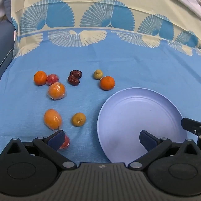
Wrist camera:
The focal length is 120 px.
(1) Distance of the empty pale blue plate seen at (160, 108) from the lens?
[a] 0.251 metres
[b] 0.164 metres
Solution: a
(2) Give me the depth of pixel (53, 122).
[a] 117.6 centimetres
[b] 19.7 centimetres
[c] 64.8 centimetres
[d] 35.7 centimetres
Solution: b
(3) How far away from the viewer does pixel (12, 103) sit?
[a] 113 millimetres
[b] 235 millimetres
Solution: b
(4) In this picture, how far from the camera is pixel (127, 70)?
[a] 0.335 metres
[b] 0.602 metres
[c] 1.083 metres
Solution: a
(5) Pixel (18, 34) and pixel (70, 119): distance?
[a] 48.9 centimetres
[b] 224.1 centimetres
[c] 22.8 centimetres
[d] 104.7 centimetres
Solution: a
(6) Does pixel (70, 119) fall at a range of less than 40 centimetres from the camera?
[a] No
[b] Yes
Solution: b
